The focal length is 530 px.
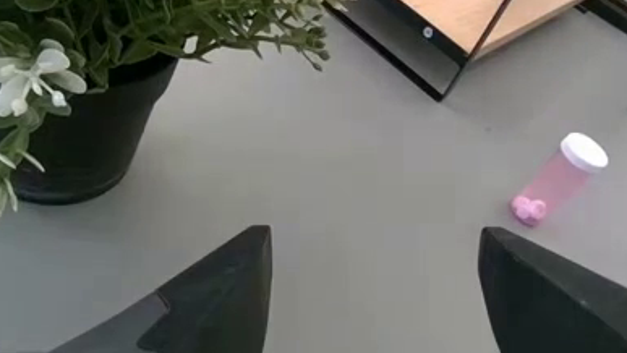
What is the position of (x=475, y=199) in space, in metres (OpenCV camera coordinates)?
(0.101, 0.014, 0.324)

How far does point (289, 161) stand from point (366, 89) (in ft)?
0.310

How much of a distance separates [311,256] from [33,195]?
12.9 cm

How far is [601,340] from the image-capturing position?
2.59 inches

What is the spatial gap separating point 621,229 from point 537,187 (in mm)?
83

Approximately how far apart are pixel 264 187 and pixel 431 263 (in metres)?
0.099

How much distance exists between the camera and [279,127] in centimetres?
31.1

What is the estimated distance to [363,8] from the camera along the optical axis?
41.7 cm

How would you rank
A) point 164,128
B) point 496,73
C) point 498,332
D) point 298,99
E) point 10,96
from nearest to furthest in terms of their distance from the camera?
point 498,332, point 10,96, point 164,128, point 298,99, point 496,73

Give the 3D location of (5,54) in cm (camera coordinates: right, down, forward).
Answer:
(-7.1, -2.8, 12.2)

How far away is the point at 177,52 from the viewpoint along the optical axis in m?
0.158

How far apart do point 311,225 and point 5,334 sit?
14.1 cm

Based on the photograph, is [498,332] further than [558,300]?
Yes

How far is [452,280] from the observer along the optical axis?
0.280 metres

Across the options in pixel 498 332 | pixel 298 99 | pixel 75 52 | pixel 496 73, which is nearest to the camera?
pixel 498 332

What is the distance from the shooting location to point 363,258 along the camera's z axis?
10.73 inches

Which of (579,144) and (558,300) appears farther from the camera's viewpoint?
(579,144)

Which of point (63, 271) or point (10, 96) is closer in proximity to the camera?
point (10, 96)

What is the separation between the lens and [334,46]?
0.381 m

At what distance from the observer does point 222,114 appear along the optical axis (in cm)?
30.4

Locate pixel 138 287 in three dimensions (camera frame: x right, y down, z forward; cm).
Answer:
(-7.4, 4.7, 22.8)

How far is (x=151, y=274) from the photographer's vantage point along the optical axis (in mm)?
233
